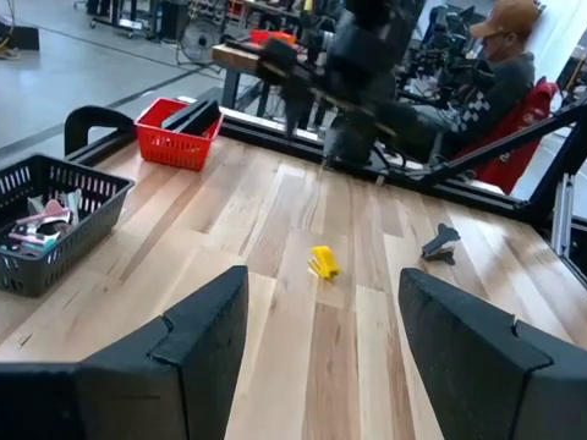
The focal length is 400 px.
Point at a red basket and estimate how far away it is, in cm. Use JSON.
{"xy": [174, 148], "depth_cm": 58.0}
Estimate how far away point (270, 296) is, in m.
0.399
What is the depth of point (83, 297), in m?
0.337
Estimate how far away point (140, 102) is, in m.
3.243
